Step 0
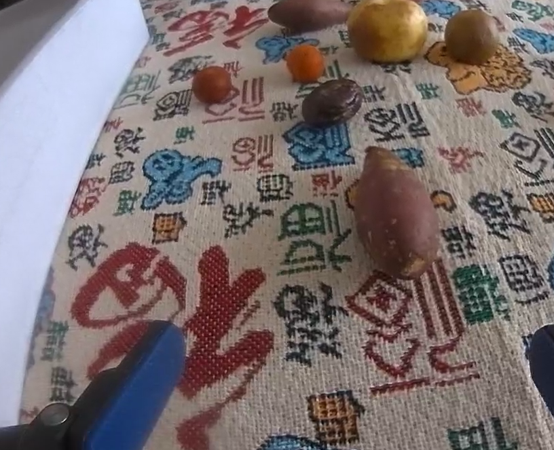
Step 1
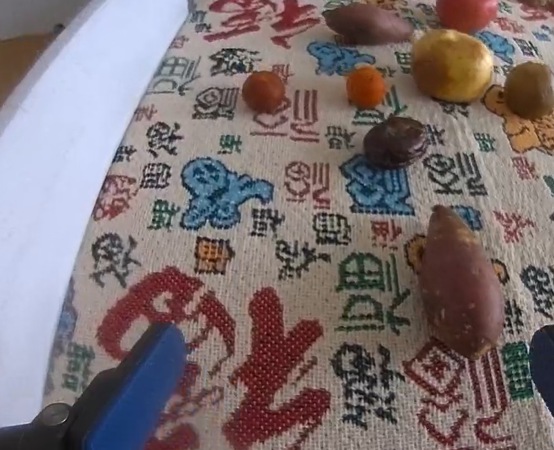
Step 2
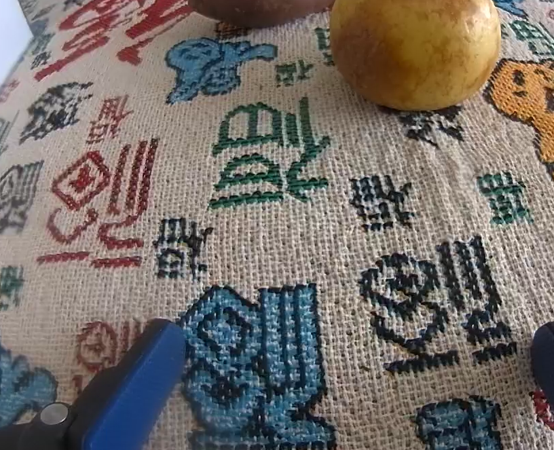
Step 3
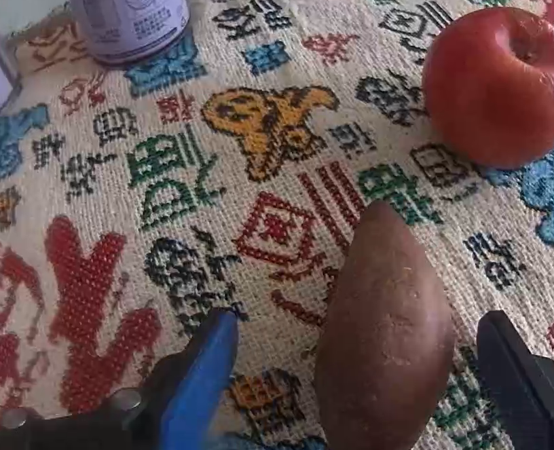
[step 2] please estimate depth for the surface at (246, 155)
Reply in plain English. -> The surface at (246, 155) sits 6.1 inches from the camera.
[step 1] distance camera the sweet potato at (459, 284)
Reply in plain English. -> The sweet potato at (459, 284) appears at a camera distance of 6.9 inches.
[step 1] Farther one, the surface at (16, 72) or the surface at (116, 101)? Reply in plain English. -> Measured from the camera, the farther of the surface at (16, 72) and the surface at (116, 101) is the surface at (16, 72).
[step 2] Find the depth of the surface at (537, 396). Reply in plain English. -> The surface at (537, 396) has a depth from the camera of 3.5 inches.
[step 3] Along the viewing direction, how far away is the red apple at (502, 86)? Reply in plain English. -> The distance from the camera to the red apple at (502, 86) is 4.7 inches.
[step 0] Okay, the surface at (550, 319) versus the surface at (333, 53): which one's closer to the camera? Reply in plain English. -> Looking at the surface at (550, 319) and the surface at (333, 53), the camera sits closer to the surface at (550, 319).
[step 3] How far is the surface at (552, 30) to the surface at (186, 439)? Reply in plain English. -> The surface at (552, 30) and the surface at (186, 439) sit about 7.1 inches from each other.
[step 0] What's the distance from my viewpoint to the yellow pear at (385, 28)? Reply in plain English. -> The range from the camera to the yellow pear at (385, 28) is 11.4 inches.
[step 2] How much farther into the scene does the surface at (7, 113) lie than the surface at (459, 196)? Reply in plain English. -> The surface at (7, 113) sits deeper in the scene than the surface at (459, 196), by 3.2 inches.
